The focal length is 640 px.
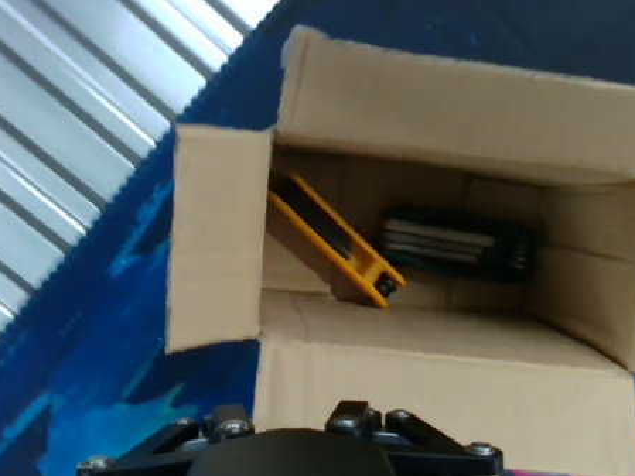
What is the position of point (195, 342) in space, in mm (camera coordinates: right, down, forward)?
(-57, 49, 299)

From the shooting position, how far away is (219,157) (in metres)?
0.298

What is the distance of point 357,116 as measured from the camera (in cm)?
31.0

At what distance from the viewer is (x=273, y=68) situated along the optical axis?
45.8 centimetres

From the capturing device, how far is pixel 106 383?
0.458 meters

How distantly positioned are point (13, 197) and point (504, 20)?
0.373 meters

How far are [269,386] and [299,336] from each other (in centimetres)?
3.6

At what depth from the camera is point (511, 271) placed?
46.2cm

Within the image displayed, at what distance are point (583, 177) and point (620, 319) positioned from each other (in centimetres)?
8.4

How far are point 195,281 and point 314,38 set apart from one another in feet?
0.399

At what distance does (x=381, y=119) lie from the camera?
312mm

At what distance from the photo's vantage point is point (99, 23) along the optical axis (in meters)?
0.443

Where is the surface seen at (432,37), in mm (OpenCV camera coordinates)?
(83, -145, 469)

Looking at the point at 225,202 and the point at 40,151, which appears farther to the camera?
the point at 40,151

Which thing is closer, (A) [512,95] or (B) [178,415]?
(A) [512,95]

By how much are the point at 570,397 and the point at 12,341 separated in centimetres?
36.8

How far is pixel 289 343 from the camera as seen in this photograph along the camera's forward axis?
330 mm

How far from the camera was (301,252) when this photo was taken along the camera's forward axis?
464 millimetres

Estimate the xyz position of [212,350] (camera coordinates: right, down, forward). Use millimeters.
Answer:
(-77, 83, 465)

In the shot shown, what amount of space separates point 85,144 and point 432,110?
0.259m

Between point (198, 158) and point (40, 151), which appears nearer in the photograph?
point (198, 158)
